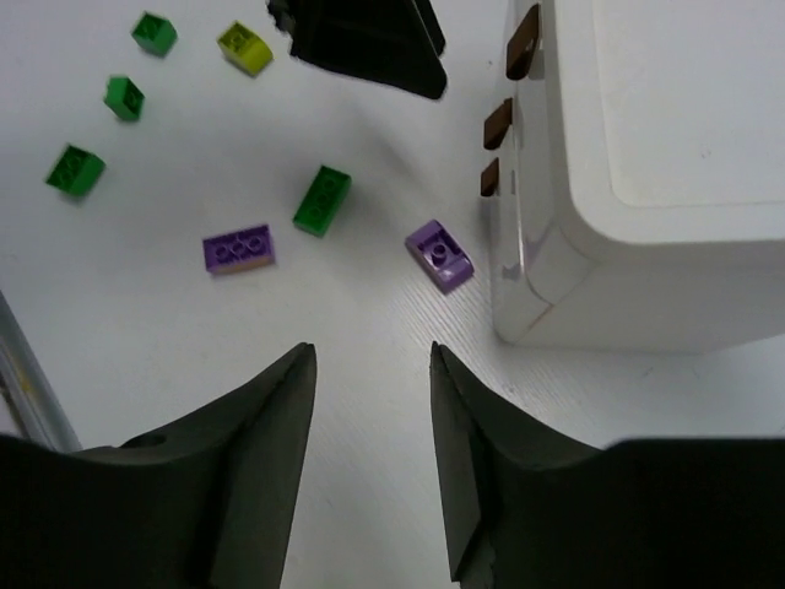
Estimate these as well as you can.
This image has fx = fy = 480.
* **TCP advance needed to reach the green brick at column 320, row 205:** 27.4cm
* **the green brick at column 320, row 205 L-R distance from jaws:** left by 6.3cm
